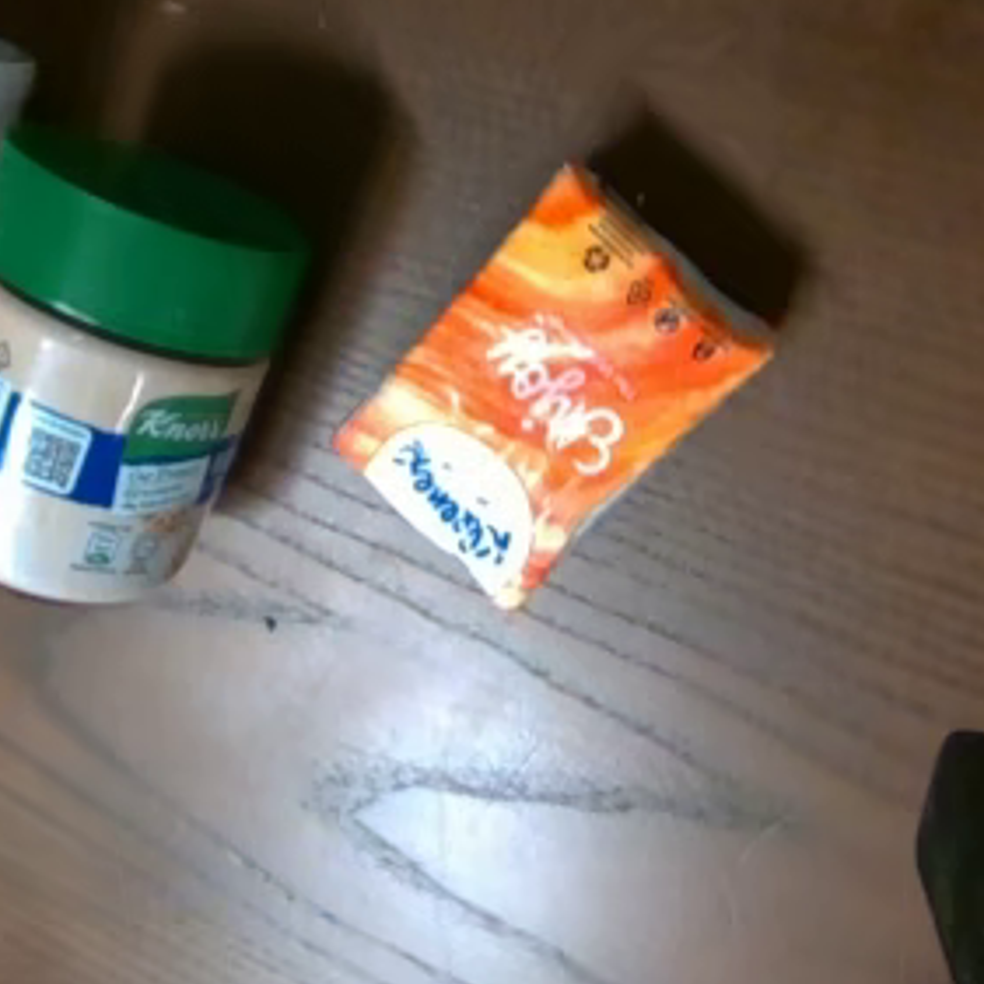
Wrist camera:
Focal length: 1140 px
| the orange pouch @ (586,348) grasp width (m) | 0.05 |
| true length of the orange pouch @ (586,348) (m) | 0.07 |
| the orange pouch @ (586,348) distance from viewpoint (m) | 0.21 |
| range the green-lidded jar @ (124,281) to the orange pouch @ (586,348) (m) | 0.08 |
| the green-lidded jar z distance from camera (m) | 0.20 |
